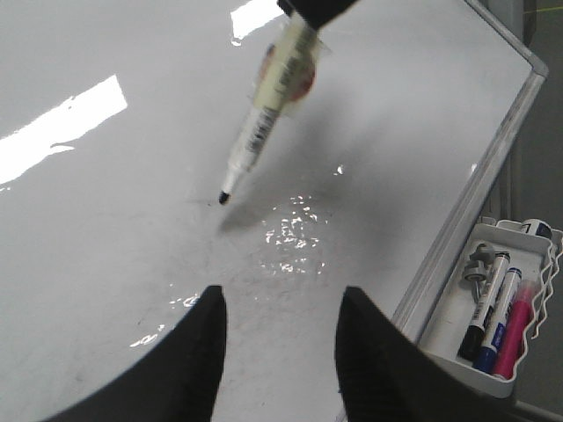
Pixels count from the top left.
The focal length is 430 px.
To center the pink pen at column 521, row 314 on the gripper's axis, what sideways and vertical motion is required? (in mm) Move the gripper 242mm to the right and 193mm down.
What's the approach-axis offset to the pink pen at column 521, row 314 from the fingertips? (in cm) It's 26.5cm.
